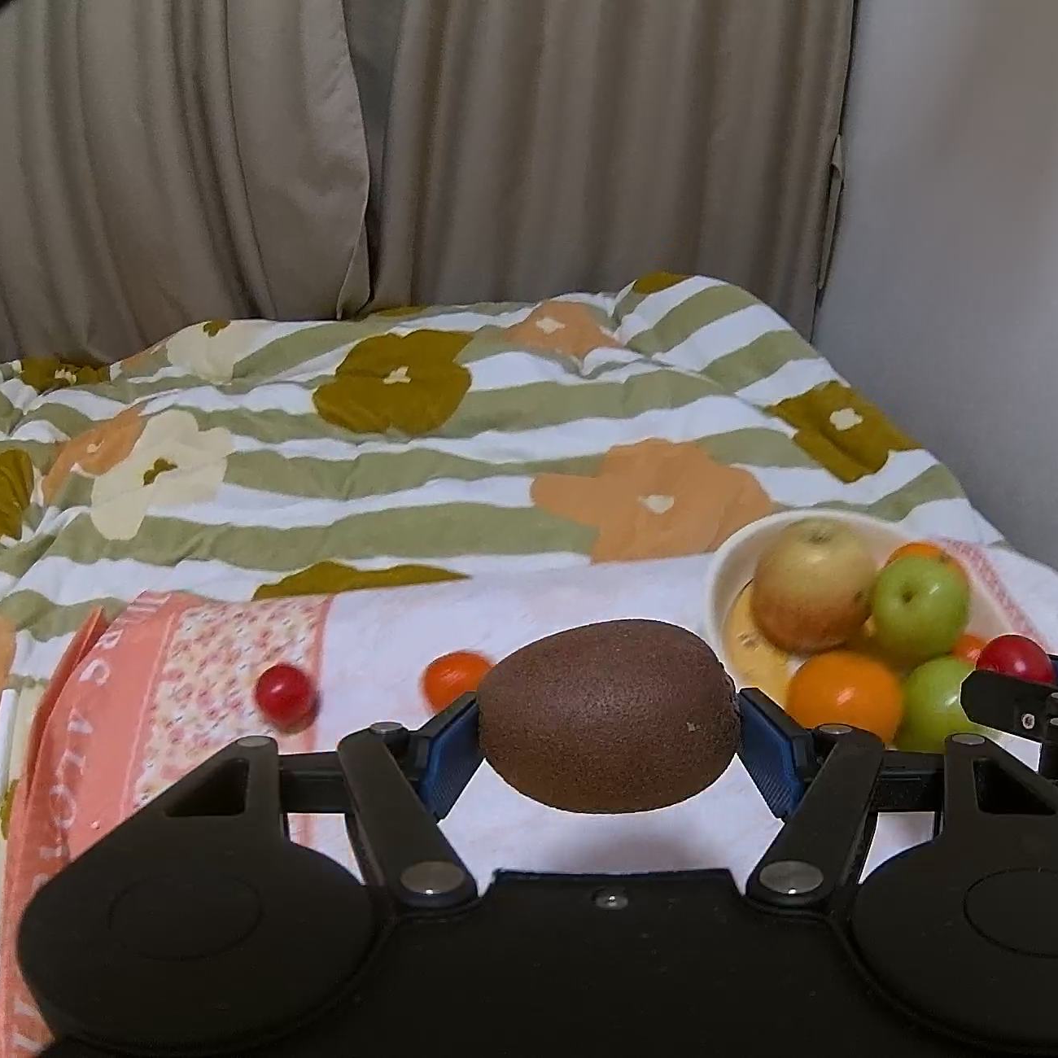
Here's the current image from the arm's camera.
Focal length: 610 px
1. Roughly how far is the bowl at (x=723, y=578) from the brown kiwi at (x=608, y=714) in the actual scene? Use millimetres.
223 millimetres
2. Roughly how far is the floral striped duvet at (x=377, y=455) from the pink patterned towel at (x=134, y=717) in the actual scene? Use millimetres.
550 millimetres
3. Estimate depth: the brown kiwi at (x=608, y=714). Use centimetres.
12 centimetres
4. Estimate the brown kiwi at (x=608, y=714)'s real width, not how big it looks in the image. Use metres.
0.06 metres
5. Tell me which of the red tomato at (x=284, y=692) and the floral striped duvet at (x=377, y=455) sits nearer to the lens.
The red tomato
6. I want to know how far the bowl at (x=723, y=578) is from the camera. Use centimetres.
34 centimetres
